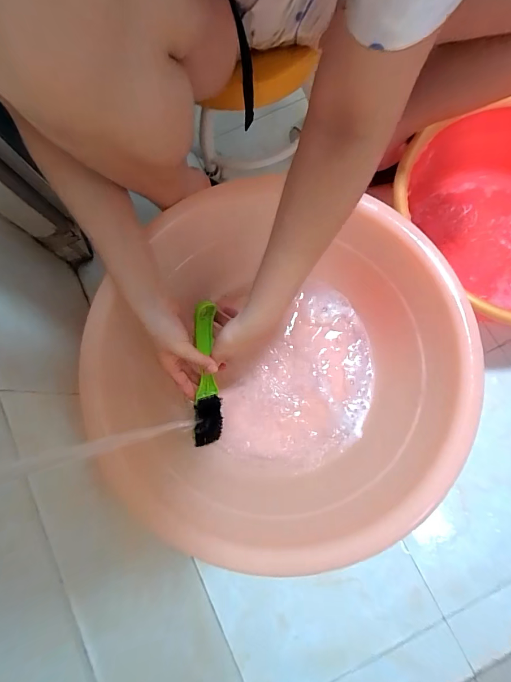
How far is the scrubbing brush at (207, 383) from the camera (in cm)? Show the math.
Edges: (208, 300), (207, 445)
True size parallel to the image plane ≈ 20.8 cm
Size in the image = √((208 - 207)² + (445 - 300)²) = 145 px
Focal length ≈ 330 px
Depth = focal length × true size / size in the image = 330 × 20.8 / 145 = 47.3 cm
